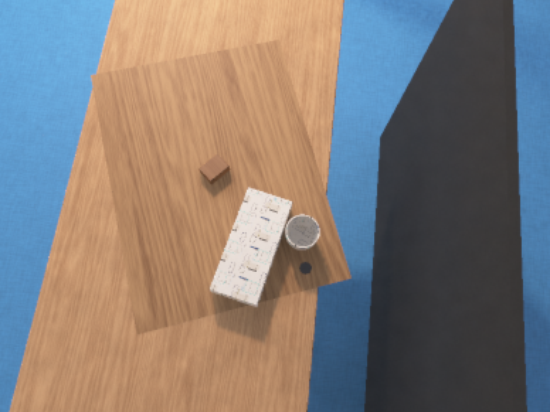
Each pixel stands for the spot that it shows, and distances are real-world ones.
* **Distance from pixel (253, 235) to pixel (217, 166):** 175 millimetres
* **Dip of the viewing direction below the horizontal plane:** 71 deg
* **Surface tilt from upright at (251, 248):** 90 deg
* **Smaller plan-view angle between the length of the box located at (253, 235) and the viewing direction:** 16 deg
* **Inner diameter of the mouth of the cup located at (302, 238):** 63 millimetres
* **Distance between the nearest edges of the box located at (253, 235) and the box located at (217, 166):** 69 millimetres
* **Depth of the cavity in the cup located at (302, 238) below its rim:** 47 millimetres
